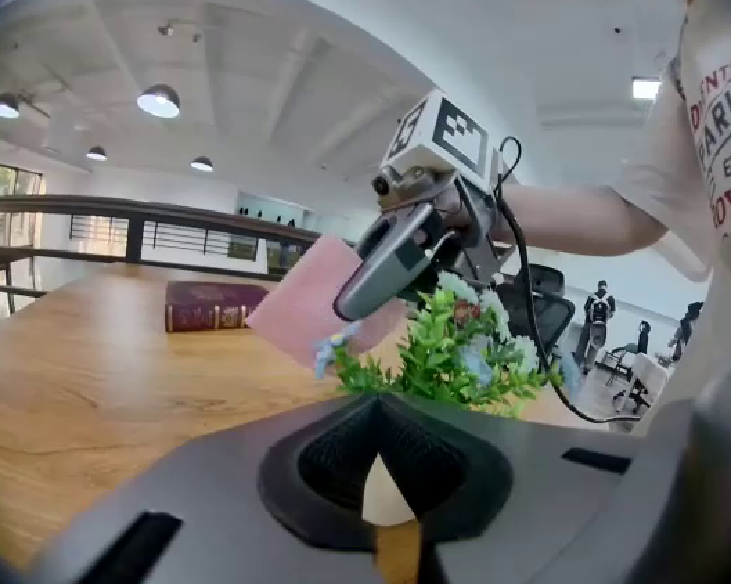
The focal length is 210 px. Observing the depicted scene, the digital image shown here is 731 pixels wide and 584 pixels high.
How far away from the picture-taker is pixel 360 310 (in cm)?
14.4

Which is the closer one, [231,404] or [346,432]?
[346,432]

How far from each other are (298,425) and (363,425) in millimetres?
35

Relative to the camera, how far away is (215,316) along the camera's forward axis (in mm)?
311

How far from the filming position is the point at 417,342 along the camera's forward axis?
12.6cm

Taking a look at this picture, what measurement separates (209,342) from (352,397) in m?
0.29

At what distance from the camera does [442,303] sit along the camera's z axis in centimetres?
11.9

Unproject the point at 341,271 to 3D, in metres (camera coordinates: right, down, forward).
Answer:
(-0.017, -0.014, 0.148)

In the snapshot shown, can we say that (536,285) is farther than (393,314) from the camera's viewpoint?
Yes

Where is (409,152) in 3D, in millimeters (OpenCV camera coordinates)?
(29, -94, 124)

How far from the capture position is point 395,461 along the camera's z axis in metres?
0.08

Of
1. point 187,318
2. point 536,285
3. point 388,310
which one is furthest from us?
point 536,285

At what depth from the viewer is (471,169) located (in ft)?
0.41

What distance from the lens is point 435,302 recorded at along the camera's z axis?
0.12 metres

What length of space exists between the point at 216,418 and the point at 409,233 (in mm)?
240

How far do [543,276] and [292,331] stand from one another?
138.6cm

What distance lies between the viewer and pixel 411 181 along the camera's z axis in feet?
0.46

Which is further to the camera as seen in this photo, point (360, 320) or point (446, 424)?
point (360, 320)

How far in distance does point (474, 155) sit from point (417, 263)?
0.301ft

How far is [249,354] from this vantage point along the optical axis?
0.29m

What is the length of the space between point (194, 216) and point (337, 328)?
0.83 metres

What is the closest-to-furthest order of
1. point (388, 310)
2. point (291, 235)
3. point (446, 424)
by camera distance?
point (446, 424) → point (388, 310) → point (291, 235)

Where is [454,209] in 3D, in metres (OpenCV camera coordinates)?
(0.065, -0.061, 0.139)
